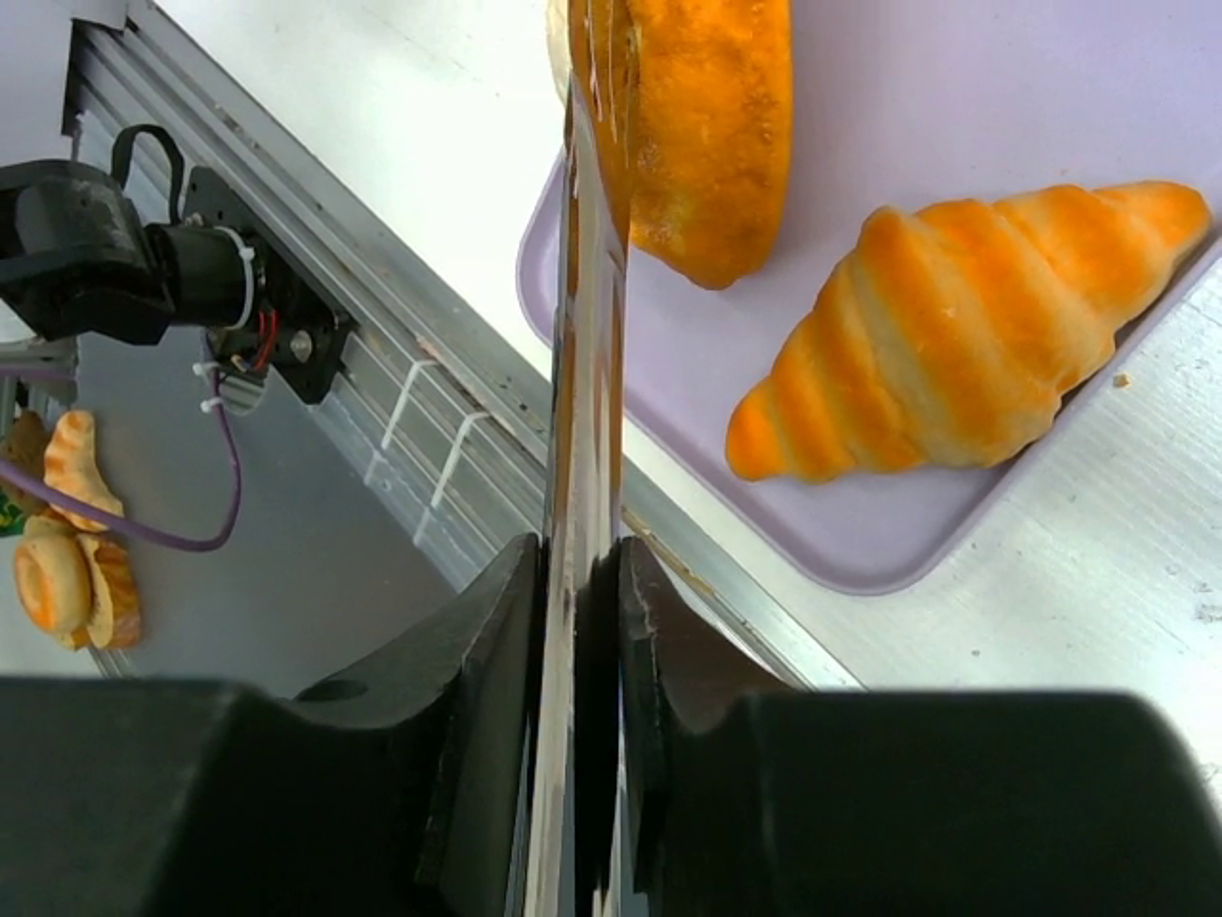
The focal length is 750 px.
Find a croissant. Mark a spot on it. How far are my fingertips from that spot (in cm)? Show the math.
Where the fingertips would meet: pixel (579, 553), depth ≈ 14.9 cm
Croissant: pixel (940, 352), depth ≈ 20.5 cm
Forward = object depth − fingertip depth = 20.5 − 14.9 = 5.6 cm
Right of the fingertips ≈ 9.7 cm
Down from the fingertips ≈ -4.9 cm
Distance = √(forward² + right² + down²) = √(5.6² + 9.7² + (-4.9)²) = 12.2 cm
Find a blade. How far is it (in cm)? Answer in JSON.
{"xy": [579, 692], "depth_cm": 12.1}
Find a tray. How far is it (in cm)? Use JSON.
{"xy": [927, 100], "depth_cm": 24.2}
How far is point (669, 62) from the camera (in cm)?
19.8
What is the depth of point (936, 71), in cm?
23.9
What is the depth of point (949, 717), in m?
0.033
